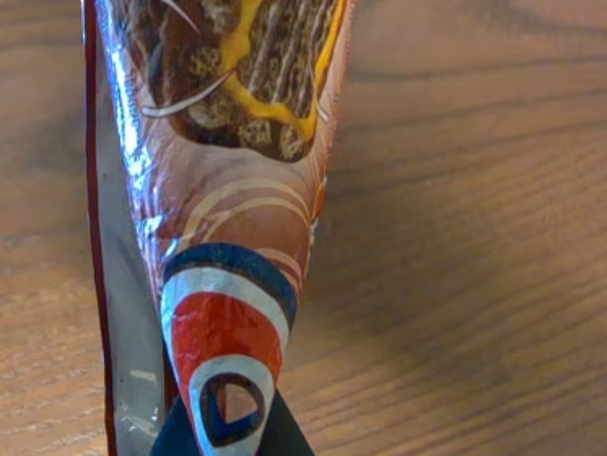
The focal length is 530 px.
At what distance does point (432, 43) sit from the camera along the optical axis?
0.899 ft

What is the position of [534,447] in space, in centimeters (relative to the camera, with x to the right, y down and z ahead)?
(9.6, 9.2, 24.0)

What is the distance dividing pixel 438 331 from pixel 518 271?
0.160 ft

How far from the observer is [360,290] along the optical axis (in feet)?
0.774

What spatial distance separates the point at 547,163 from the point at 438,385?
120mm

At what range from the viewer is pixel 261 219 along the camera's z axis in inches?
2.64

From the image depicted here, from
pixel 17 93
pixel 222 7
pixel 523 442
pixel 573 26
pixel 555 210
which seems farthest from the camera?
pixel 573 26

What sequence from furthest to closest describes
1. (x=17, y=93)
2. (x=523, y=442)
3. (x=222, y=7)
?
(x=523, y=442) → (x=17, y=93) → (x=222, y=7)

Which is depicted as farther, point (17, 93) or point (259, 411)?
point (17, 93)

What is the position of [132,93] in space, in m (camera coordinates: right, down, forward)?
(-0.023, -0.018, 0.069)

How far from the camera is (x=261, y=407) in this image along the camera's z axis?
0.066 m

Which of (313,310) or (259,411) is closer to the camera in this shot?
(259,411)

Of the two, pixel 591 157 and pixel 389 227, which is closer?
pixel 389 227

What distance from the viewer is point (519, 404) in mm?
242

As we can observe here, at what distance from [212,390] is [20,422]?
166mm

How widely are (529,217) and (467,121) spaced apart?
0.175 feet

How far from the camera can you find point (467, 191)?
10.23 inches

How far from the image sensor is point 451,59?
275 mm

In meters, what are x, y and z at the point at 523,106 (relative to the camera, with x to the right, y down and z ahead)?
(0.106, -0.060, 0.278)

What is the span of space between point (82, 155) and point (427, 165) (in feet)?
0.515

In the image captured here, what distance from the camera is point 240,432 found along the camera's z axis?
0.215 ft

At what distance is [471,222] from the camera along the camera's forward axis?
0.842 feet

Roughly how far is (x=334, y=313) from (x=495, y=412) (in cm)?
8.0
